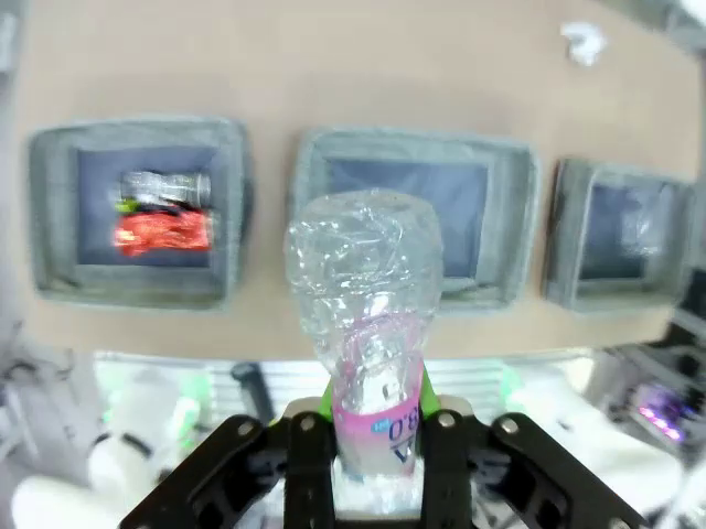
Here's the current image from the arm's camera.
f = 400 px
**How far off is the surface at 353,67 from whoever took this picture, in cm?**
Its depth is about 45.7 centimeters.

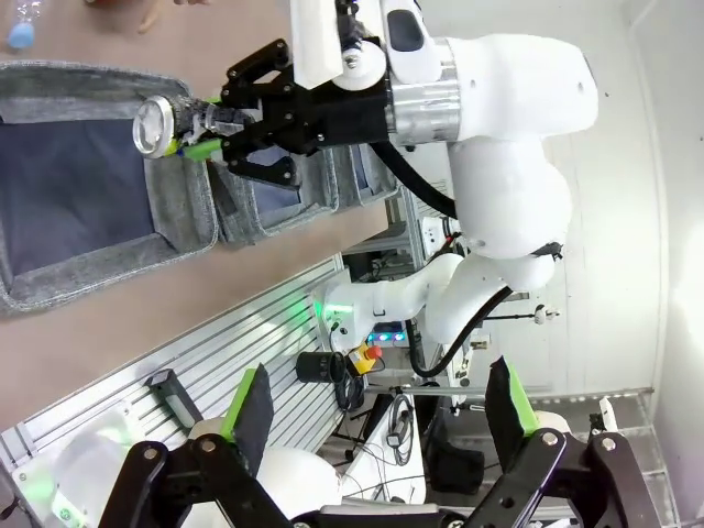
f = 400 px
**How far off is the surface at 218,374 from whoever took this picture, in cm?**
Its depth is about 73.5 centimeters.

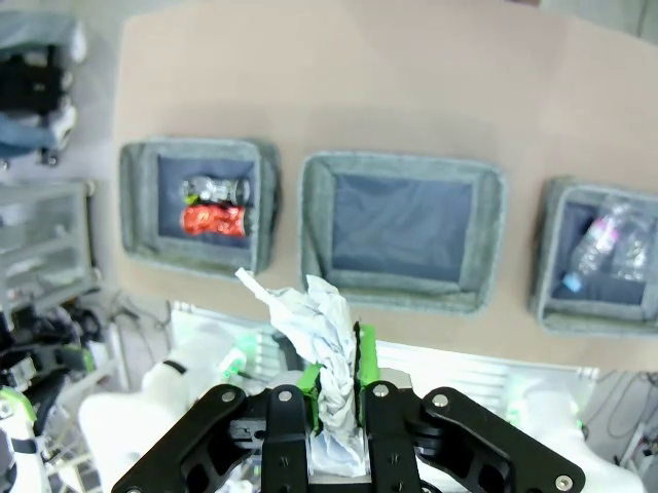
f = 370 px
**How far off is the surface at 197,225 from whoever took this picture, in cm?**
Its depth is about 62.1 centimeters.

